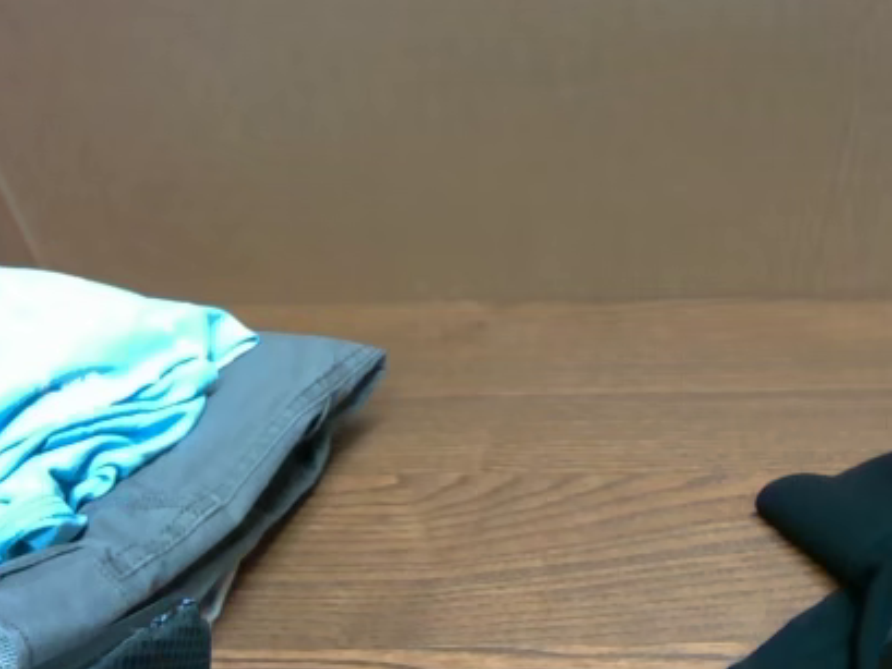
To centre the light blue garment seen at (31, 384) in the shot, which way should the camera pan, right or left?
Left
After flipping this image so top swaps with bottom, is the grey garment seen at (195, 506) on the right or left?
Left
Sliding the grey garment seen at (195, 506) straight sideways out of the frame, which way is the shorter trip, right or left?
Left
